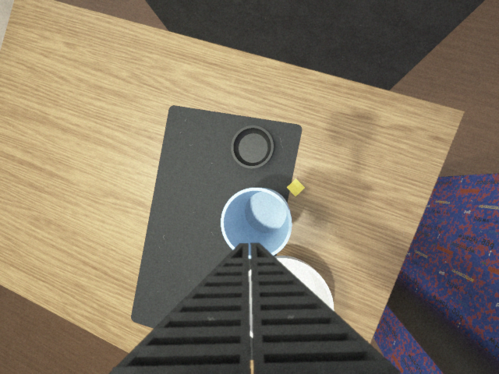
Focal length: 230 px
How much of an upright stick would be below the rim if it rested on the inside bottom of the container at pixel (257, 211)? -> 12.3 cm
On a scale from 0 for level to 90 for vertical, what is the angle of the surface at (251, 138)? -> 1°
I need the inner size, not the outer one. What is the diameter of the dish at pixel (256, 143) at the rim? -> 6.6 cm
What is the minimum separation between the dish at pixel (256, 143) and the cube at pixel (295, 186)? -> 5.4 cm
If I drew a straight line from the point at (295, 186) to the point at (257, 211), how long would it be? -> 7.8 cm
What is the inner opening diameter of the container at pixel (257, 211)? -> 7.9 cm
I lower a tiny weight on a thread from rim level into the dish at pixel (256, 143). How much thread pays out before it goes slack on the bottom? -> 1.2 cm
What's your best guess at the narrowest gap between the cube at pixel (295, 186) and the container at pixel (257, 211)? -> 1.5 cm
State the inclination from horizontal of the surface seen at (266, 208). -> 0°
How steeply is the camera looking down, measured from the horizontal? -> 81°
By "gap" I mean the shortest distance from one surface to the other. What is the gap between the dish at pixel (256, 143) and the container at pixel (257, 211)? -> 3.7 cm
